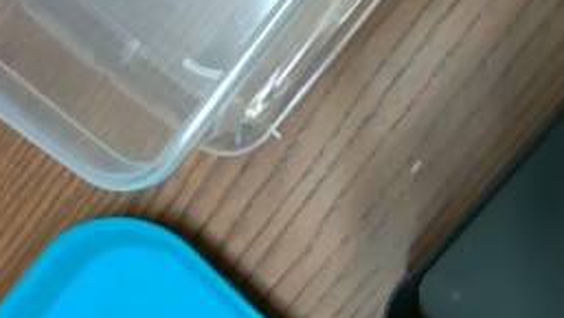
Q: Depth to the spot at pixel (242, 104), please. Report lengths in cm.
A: 29.6 cm, roughly.
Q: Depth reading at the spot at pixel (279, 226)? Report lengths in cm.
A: The camera is 30.3 cm from the spot at pixel (279, 226).
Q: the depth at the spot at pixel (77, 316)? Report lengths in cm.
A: The camera is 33.0 cm from the spot at pixel (77, 316).
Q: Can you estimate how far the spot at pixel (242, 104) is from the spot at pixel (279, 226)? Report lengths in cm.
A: Around 5.4 cm.
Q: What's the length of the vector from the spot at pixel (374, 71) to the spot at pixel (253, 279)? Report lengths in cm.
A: That's roughly 10.3 cm.
